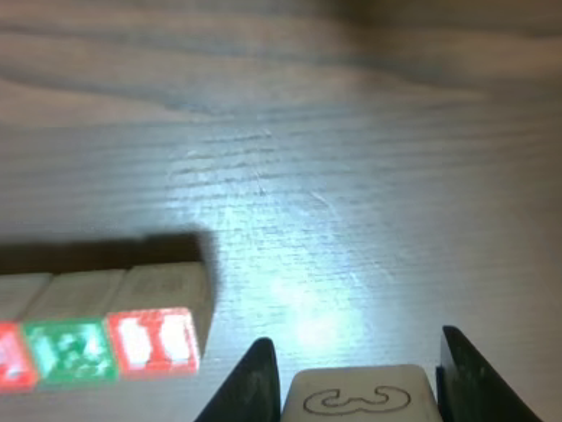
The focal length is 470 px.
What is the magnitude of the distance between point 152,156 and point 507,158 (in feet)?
0.447

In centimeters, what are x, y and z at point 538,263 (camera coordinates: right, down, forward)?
(11.5, 2.4, 19.6)

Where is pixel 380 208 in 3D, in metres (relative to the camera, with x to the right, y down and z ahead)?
(0.041, -0.001, 0.187)

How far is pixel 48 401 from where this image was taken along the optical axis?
0.239 meters

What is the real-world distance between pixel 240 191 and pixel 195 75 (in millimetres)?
46

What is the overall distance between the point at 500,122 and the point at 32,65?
167 mm

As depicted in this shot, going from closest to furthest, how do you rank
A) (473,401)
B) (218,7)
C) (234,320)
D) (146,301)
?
(473,401) < (218,7) < (146,301) < (234,320)

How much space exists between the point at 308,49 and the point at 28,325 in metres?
0.139

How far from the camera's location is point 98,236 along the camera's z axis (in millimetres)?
197

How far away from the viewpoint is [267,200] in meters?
0.187

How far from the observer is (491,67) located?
0.523 ft

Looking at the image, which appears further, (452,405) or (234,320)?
(234,320)

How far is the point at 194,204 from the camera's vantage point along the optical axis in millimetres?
189

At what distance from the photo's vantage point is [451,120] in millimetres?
169

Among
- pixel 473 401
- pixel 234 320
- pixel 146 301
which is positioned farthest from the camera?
pixel 234 320

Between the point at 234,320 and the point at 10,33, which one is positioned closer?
the point at 10,33

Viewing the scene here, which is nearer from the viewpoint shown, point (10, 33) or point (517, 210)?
point (10, 33)

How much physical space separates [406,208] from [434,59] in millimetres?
59

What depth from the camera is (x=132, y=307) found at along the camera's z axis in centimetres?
17.9

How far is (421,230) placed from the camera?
0.626 feet

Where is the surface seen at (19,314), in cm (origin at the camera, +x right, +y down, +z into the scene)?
(-9.3, 3.7, 18.4)

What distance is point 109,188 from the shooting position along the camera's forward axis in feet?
0.615

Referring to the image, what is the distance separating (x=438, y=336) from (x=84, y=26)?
0.628 ft
